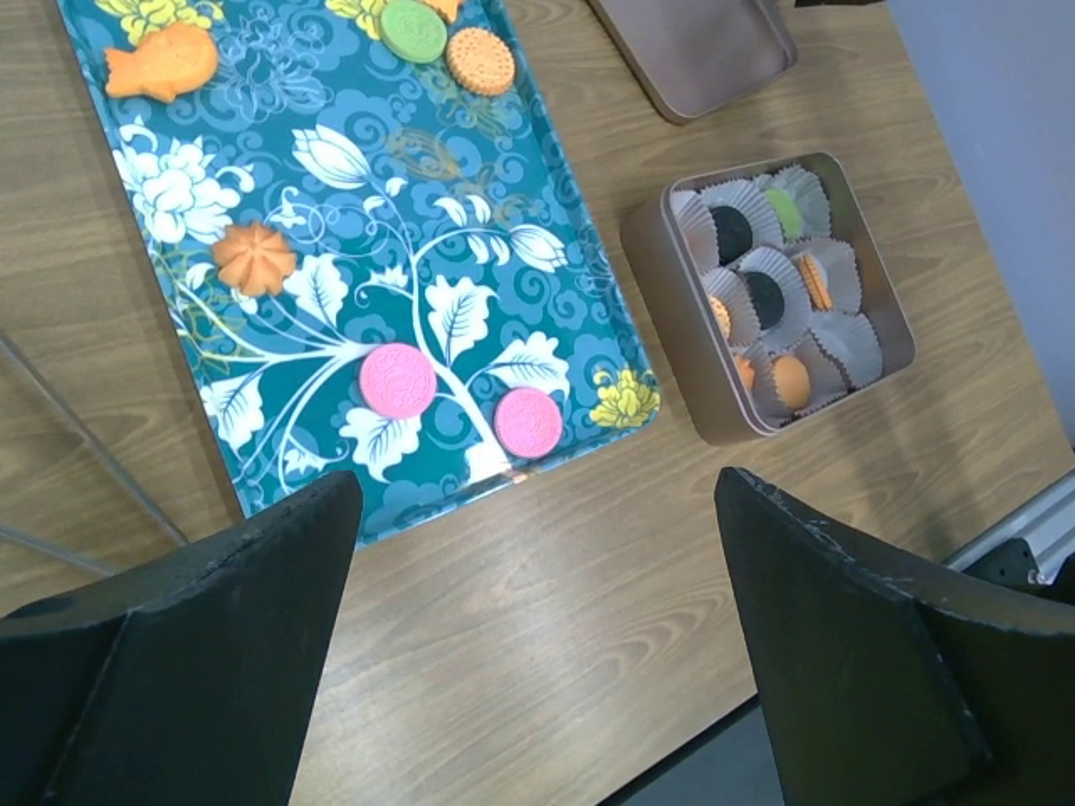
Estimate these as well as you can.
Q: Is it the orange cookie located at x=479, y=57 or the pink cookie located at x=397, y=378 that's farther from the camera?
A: The orange cookie.
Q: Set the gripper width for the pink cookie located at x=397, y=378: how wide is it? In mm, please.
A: 42 millimeters.
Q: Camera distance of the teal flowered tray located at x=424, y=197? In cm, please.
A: 41.2 centimeters.
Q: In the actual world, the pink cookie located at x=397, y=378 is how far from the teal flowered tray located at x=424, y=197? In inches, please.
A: 4.8 inches.
